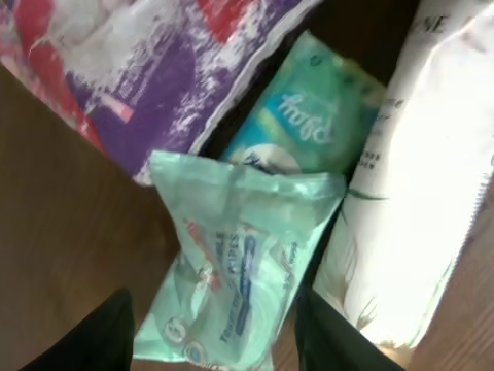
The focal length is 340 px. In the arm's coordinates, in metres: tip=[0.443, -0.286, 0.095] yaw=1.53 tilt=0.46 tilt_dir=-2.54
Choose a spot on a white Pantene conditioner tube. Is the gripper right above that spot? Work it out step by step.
White Pantene conditioner tube: pixel (464, 77)
Going straight down, the gripper lands at: (240, 261)
Offset right in the image ≈ 0.080 m
Offset up in the image ≈ 0.071 m
Image right, in the arm's axes = (cos(yaw), sin(yaw)) = (cos(1.53), sin(1.53)) = (0.041, 0.999)
Image up, in the arm's axes = (-sin(yaw), cos(yaw)) = (-0.999, 0.041)
Move = offset right · image right + offset up · image up = 0.080 · (0.041, 0.999) + 0.071 · (-0.999, 0.041) = (-0.068, 0.083) m
New position = tip + move = (0.443, -0.286) + (-0.068, 0.083) = (0.375, -0.203) m
Length of the move = √((-0.068)² + 0.083²) = 0.107 m
Lined up (within 0.02 m)? 0.107 ≥ 0.02, so no
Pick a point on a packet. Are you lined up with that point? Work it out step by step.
Packet: pixel (305, 130)
Going straight down, the gripper lands at: (240, 261)
Offset right in the image ≈ 0.024 m
Offset up in the image ≈ 0.055 m
Image right, in the arm's axes = (cos(yaw), sin(yaw)) = (cos(1.53), sin(1.53)) = (0.041, 0.999)
Image up, in the arm's axes = (-sin(yaw), cos(yaw)) = (-0.999, 0.041)
Move = offset right · image right + offset up · image up = 0.024 · (0.041, 0.999) + 0.055 · (-0.999, 0.041) = (-0.054, 0.026) m
New position = tip + move = (0.443, -0.286) + (-0.054, 0.026) = (0.389, -0.260) m
Length of the move = √((-0.054)² + 0.026²) = 0.060 m
Lined up (within 0.02 m)? 0.060 ≥ 0.02, so no
